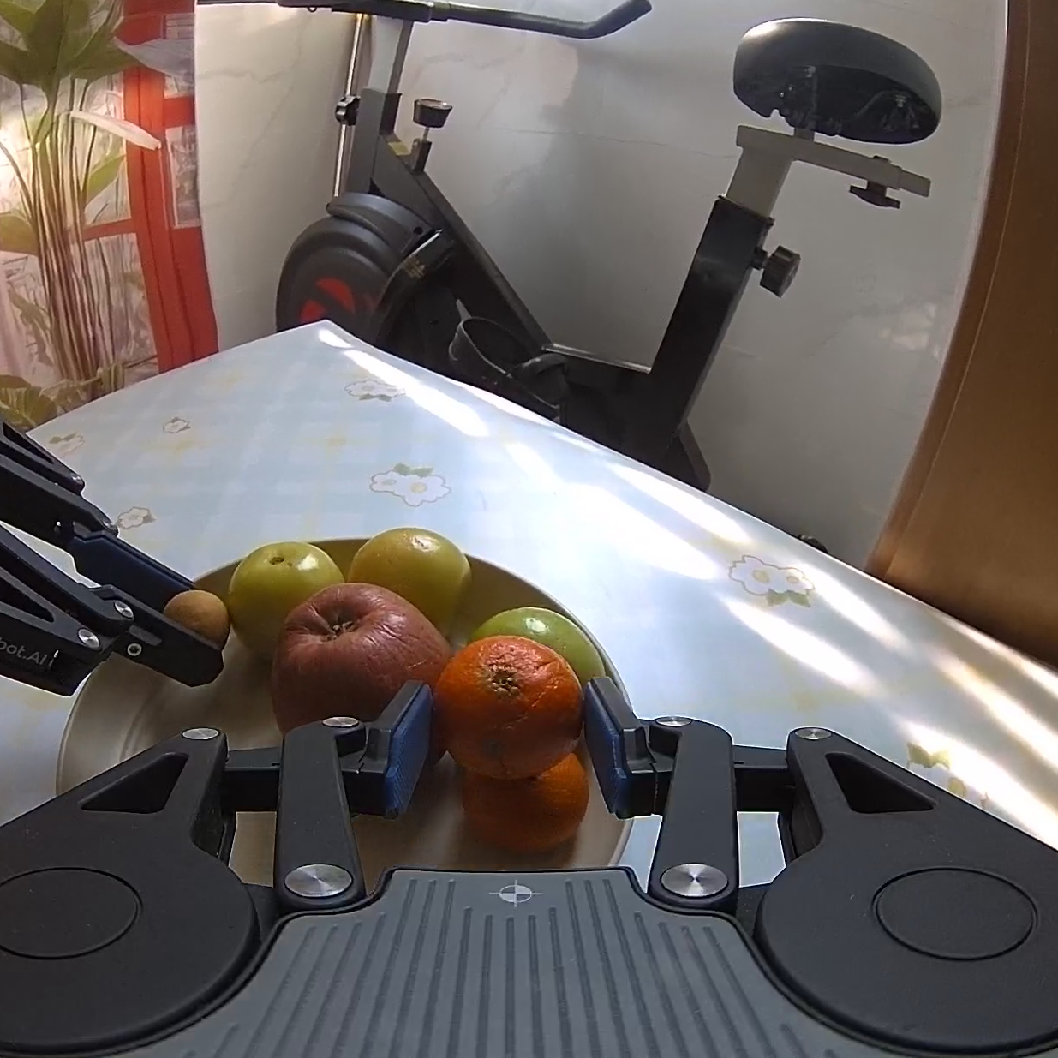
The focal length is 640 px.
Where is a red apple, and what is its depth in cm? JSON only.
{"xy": [354, 642], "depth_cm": 17.7}
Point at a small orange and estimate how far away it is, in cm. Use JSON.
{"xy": [520, 815], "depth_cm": 17.3}
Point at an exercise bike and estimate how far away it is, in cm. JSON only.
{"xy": [391, 266], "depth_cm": 88.8}
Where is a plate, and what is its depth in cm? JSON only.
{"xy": [130, 708], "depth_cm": 20.8}
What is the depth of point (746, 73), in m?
0.414
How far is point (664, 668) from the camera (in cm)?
26.0
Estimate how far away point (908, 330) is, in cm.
75.2
